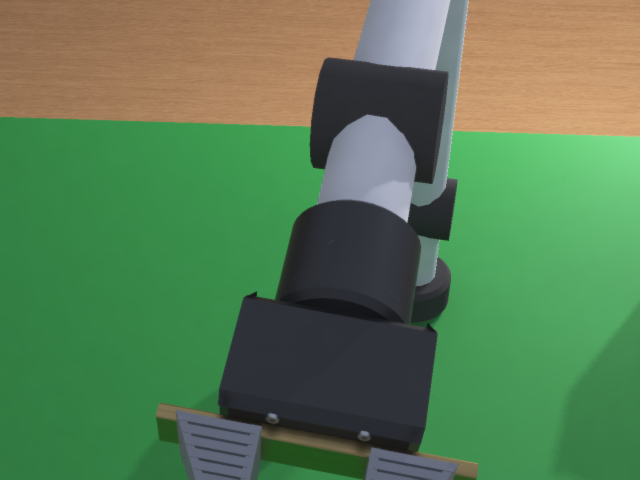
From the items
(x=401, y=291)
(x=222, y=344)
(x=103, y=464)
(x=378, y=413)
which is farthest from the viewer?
(x=222, y=344)

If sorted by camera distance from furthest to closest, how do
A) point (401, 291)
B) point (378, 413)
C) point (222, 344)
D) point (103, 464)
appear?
point (222, 344), point (103, 464), point (401, 291), point (378, 413)

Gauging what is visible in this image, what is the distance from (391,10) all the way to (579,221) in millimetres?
598

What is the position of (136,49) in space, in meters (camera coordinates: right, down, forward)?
(-0.457, -0.474, 2.631)

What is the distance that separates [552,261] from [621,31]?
189.4 cm

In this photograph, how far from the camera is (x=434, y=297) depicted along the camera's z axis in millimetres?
933

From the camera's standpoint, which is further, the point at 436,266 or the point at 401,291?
the point at 436,266

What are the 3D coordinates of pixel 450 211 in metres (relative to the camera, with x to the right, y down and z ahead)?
(0.108, -0.024, 0.873)

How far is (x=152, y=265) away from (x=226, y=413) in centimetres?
62.5

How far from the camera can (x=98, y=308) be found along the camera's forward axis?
959 mm

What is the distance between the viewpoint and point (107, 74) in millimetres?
2543

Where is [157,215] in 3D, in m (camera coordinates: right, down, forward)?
(-0.163, -0.025, 1.058)

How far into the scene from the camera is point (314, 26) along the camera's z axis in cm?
273.0

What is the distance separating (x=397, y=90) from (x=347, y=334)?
0.128m

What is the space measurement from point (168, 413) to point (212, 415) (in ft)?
0.053

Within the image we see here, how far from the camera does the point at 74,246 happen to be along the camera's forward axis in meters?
1.021

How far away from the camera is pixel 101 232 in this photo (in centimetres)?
103.7

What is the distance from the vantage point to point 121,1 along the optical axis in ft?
9.221

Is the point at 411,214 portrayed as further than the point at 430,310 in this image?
No

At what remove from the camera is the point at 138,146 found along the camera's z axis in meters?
1.144

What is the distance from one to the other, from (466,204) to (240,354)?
0.713 meters

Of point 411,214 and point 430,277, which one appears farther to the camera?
point 430,277

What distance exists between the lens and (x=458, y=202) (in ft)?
3.549
